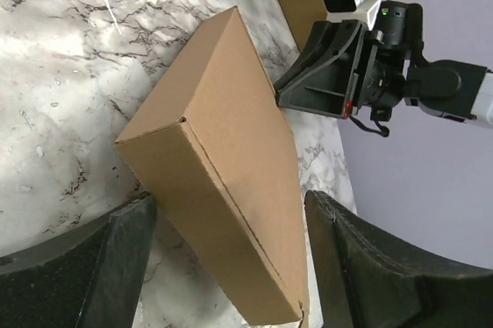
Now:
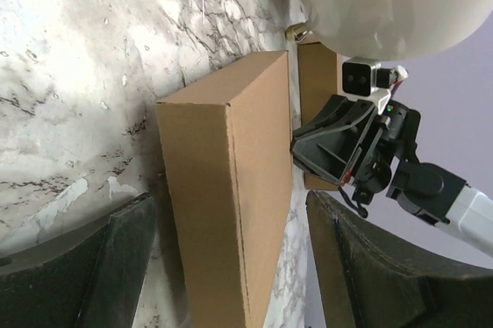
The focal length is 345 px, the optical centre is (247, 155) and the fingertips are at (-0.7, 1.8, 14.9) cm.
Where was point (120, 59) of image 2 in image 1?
[25, 134]
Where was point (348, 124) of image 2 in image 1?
[336, 55]
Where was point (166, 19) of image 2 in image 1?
[67, 61]
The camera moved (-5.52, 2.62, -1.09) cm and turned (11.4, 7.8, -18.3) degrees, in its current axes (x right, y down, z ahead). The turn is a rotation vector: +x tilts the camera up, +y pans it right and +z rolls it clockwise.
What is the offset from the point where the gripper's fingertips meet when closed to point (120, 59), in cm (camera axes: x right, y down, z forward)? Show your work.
Match in image 1: (25, 134)
Lens distortion: small
Corrected for the turn = (25, 134) rotated by (-11.4, -7.8, 18.3) degrees = (-35, 120)
Parallax in x = -35 − 120 = -155 px
Pixels from centre = -35 − 247 = -282 px
Depth = (focal length × move right − pixels from centre × move ahead) / parallax = (345 × (-5.52) − (-282) × (-1.09)) / (-155) = (-1904.4 − 307.38) / (-155) = -2211.78 / (-155) = 14.3 cm
Right of the camera = (x − centre x) × depth / focal length = (120 − 247) × 14.3 / 345 = -5.3 cm
Down from the camera = (y − centre y) × depth / focal length = (59 − 155) × 14.3 / 345 = -4.0 cm
Offset = (right, down, depth) − fingertips = (-5.3, -4.0, 14.3) − (-0.7, 1.8, 14.9) = (-4.6, -5.8, -0.6) cm
Would the fingertips close on that exact spot? no
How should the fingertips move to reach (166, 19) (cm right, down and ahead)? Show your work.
Match in image 1: (67, 61)
Lens distortion: small
Corrected for the turn = (67, 61) rotated by (-11.4, -7.8, 18.3) degrees = (45, 67)
Parallax in x = 45 − 166 = -121 px
Pixels from centre = 45 − 247 = -202 px
Depth = (focal length × move right − pixels from centre × move ahead) / parallax = (345 × (-5.52) − (-202) × (-1.09)) / (-121) = (-1904.4 − 220.18) / (-121) = -2124.58 / (-121) = 17.6 cm
Right of the camera = (x − centre x) × depth / focal length = (166 − 247) × 17.6 / 345 = -4.1 cm
Down from the camera = (y − centre y) × depth / focal length = (19 − 155) × 17.6 / 345 = -6.9 cm
Offset = (right, down, depth) − fingertips = (-4.1, -6.9, 17.6) − (-0.7, 1.8, 14.9) = (-3.4, -8.7, 2.7) cm
Would the fingertips close on that exact spot? no
